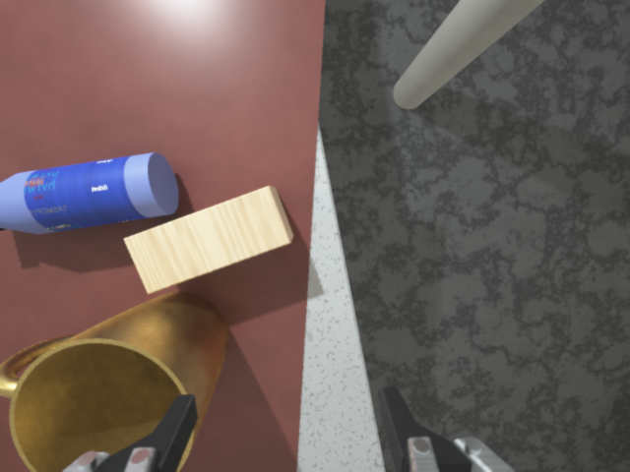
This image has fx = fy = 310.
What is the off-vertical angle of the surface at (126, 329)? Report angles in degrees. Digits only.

2

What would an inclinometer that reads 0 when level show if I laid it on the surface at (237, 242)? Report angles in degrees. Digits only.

0

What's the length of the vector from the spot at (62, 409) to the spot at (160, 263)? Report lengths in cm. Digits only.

9.8

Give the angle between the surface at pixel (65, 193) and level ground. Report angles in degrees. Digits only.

3

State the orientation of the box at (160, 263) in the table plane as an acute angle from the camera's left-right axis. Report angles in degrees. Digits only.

20

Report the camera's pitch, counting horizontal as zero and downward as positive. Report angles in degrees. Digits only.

83

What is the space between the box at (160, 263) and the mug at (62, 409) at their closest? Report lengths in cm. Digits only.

0.7

